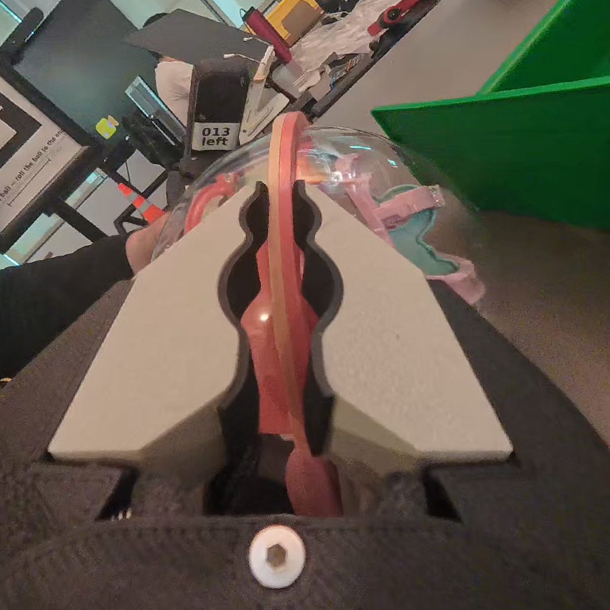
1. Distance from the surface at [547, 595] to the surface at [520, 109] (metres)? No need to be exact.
Roughly 0.17 metres.
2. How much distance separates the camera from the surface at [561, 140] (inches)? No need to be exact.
It's about 7 inches away.
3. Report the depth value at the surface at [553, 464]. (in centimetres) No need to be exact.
I'd estimate 7 centimetres.
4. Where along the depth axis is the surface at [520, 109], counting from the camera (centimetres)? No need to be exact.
Roughly 18 centimetres from the viewpoint.
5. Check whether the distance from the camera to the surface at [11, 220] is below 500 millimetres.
no
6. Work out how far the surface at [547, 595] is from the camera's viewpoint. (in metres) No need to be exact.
0.05 metres or so.
